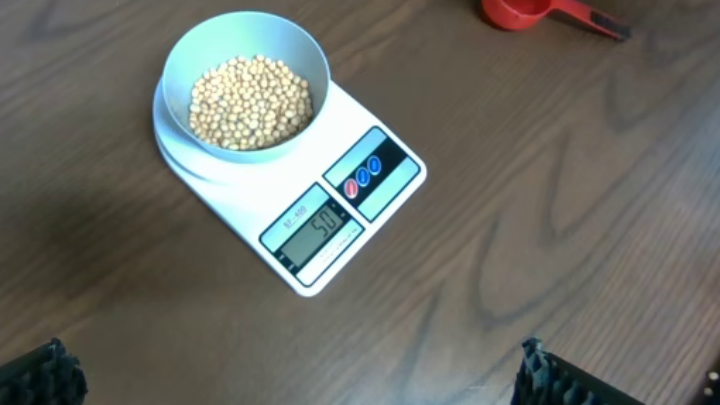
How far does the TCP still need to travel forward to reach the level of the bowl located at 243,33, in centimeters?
30.9
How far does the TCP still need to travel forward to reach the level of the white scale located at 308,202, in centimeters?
26.2
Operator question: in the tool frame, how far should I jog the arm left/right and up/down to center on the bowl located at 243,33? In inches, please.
1.8 left and 1.7 up
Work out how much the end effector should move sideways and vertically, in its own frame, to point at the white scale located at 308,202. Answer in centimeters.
0.5 right and 8.0 down
